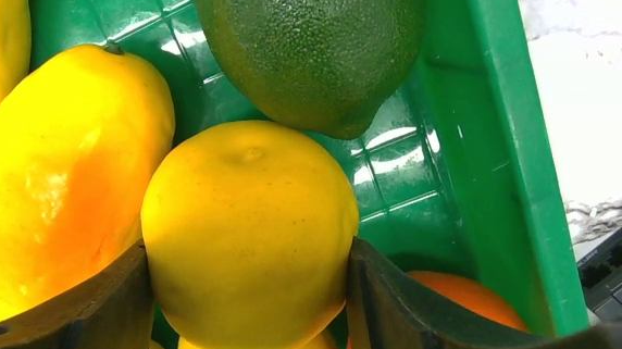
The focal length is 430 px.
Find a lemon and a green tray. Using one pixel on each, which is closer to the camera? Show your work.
Lemon: at (250, 212), depth ≈ 11.6 cm
Green tray: at (451, 169), depth ≈ 18.0 cm
Compare the depths: 11.6 < 18.0
Closer: lemon
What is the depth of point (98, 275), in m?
0.11
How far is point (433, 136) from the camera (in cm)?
17.7
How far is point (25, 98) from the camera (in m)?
0.14
